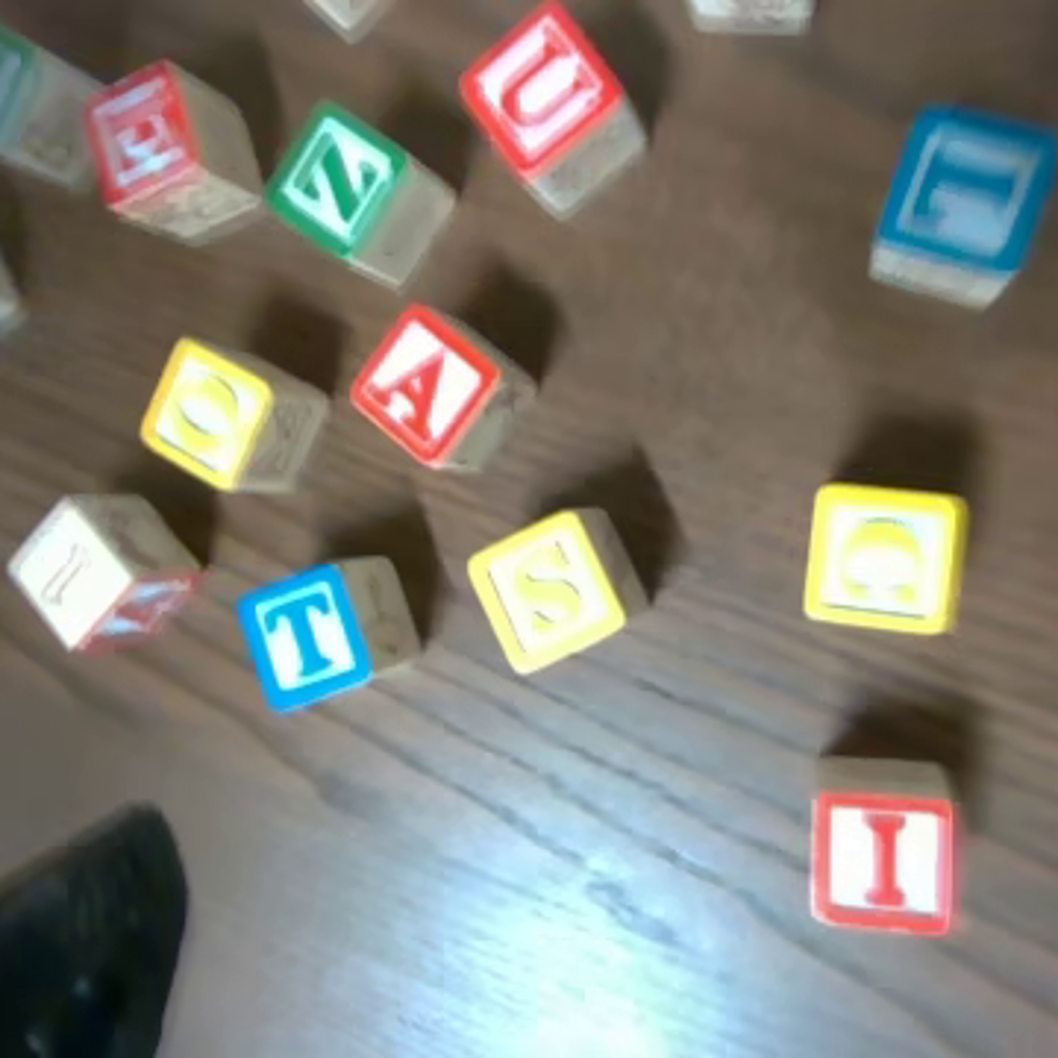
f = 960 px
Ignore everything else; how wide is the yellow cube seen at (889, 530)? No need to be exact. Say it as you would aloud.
three centimetres

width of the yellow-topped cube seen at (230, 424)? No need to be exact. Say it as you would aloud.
four centimetres

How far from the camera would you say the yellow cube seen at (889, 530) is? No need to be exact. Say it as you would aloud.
twenty centimetres

